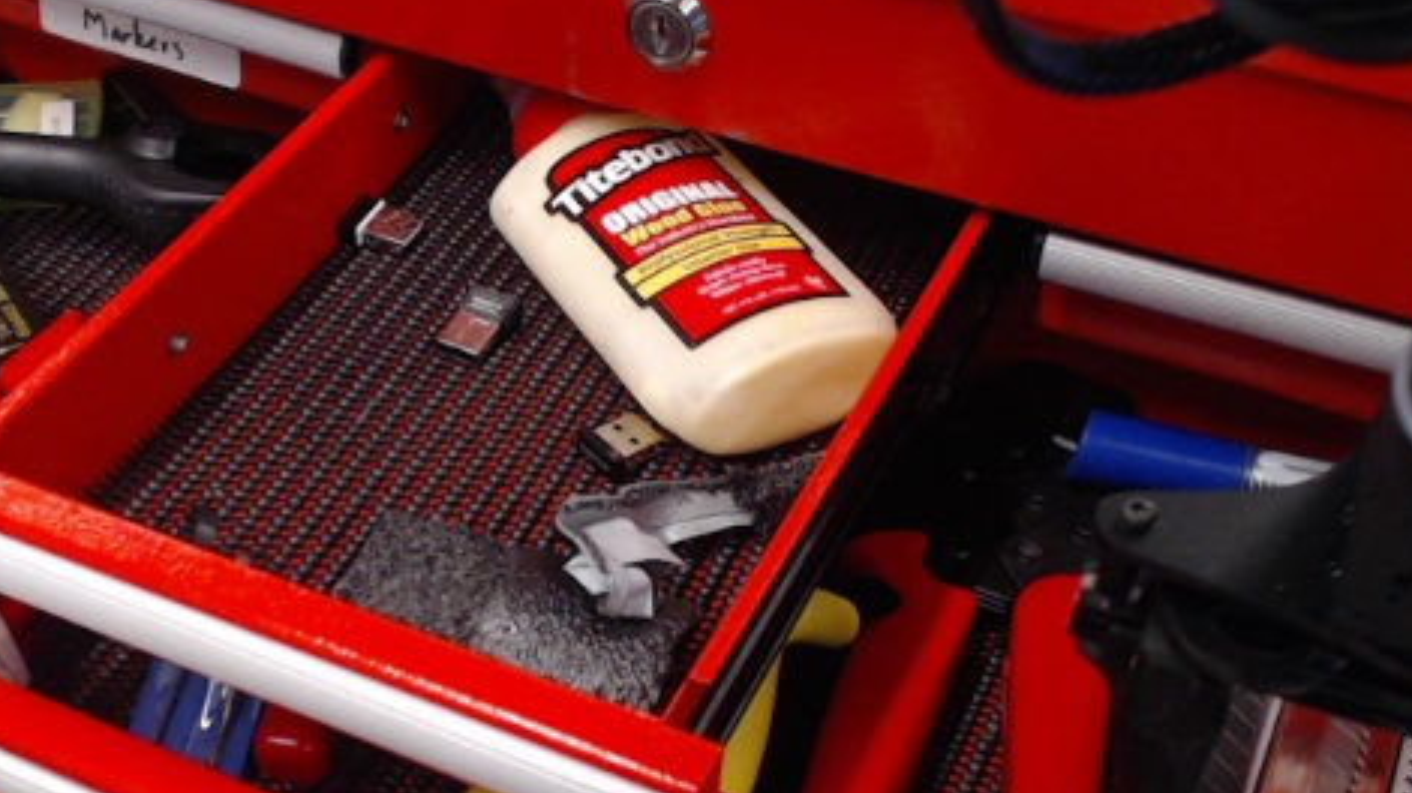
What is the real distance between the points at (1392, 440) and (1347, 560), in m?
0.02
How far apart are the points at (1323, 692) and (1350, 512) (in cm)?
3.0
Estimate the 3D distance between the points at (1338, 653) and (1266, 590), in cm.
2.4
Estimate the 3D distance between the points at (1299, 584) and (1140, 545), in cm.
2.4
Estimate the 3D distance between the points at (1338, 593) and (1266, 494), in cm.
2.1
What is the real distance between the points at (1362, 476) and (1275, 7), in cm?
15.5
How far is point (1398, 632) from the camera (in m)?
0.27
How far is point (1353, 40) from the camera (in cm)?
14.8
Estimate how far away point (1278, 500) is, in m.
0.29
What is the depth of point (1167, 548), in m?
0.28
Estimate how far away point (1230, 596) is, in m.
0.28
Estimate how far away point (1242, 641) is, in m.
0.29
